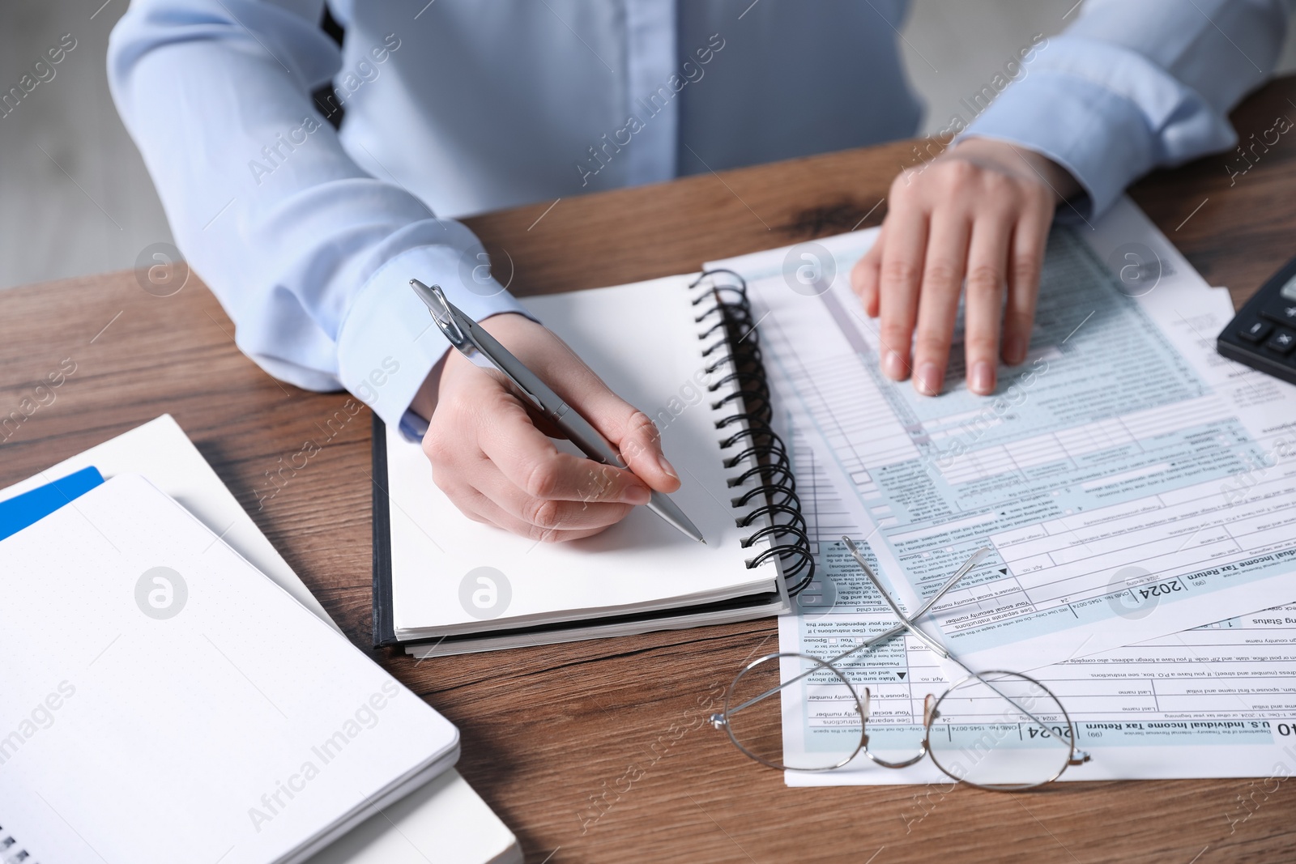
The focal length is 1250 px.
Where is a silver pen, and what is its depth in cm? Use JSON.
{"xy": [537, 395], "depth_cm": 45.9}
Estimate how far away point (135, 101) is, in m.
0.616
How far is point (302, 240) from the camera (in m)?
0.553
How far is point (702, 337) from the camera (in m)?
0.539
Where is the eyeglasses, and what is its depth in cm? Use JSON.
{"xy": [952, 728], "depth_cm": 41.6}
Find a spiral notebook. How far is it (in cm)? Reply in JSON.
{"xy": [638, 553], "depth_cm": 45.8}
